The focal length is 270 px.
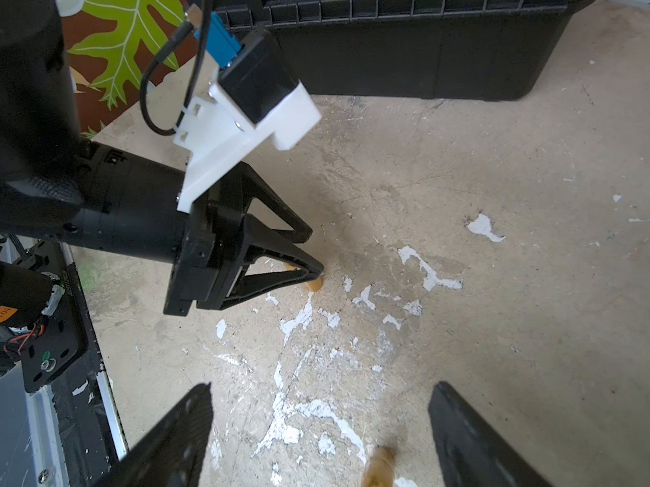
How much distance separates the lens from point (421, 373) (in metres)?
0.226

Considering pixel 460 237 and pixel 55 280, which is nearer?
pixel 460 237

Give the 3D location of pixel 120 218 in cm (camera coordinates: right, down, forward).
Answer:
(-10.8, -1.2, 14.2)

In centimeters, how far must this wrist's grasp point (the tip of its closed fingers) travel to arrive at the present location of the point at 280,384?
17.1

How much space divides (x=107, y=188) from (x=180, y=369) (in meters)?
0.202

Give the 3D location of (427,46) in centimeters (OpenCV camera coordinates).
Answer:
(10.3, -18.5, 27.9)

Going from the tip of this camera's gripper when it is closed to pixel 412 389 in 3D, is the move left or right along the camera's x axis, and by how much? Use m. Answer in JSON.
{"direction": "right", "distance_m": 0.072}

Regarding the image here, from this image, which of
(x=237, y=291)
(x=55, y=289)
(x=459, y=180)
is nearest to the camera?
(x=237, y=291)

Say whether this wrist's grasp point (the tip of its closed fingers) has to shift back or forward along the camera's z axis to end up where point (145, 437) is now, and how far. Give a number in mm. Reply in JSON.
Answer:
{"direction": "back", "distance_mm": 26}

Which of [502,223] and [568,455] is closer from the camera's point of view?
[568,455]

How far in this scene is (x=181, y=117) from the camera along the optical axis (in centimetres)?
13.8

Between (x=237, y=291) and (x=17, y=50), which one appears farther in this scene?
(x=237, y=291)

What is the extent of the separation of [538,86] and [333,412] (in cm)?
38.5

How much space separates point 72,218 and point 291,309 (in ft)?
0.600

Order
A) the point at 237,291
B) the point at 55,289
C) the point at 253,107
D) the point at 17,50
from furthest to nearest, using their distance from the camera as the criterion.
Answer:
the point at 55,289 → the point at 237,291 → the point at 253,107 → the point at 17,50

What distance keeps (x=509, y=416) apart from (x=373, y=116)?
0.313 meters

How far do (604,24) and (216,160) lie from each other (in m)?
0.468

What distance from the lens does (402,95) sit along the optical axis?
346 mm

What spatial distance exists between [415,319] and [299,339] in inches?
4.23

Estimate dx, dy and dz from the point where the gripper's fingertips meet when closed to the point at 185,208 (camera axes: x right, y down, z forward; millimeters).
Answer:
(-75, -68, 52)

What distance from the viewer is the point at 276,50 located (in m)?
0.123

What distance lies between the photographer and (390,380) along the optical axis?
0.229m

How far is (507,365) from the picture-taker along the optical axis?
8.51 inches

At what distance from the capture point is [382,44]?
0.290 m

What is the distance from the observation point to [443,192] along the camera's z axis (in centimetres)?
28.5

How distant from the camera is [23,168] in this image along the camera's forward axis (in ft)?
0.348

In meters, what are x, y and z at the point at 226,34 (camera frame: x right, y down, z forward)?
(-0.044, -0.087, 0.121)
